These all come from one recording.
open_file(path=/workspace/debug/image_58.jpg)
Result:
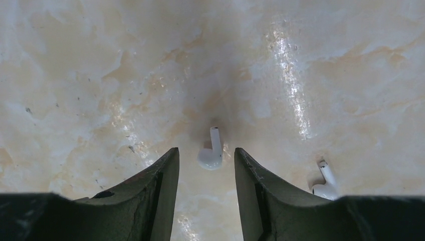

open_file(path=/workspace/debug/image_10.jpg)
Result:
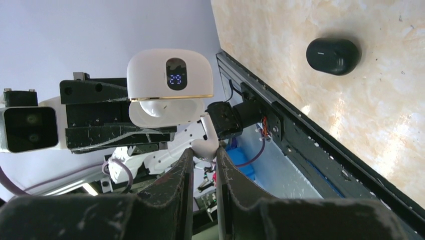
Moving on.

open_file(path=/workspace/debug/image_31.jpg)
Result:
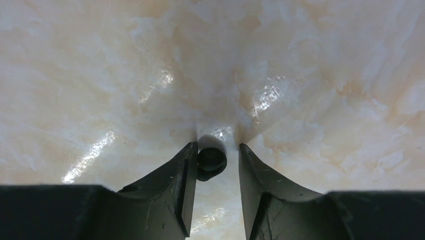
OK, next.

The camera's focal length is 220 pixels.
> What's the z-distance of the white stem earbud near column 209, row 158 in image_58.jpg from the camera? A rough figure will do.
16 cm
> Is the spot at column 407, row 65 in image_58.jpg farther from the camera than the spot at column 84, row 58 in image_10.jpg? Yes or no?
no
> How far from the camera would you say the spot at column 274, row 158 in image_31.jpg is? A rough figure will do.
16 cm
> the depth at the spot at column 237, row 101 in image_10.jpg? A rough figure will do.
73 cm
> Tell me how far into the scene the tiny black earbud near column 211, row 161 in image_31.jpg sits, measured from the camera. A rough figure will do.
15 cm
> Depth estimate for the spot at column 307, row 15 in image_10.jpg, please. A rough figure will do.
27 cm
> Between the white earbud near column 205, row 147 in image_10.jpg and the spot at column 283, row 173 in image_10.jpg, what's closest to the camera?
the white earbud near column 205, row 147 in image_10.jpg
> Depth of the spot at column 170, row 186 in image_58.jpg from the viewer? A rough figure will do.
11 cm
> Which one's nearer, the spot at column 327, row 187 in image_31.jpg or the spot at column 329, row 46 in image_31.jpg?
the spot at column 329, row 46 in image_31.jpg
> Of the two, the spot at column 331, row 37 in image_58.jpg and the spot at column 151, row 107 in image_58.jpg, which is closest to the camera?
the spot at column 331, row 37 in image_58.jpg
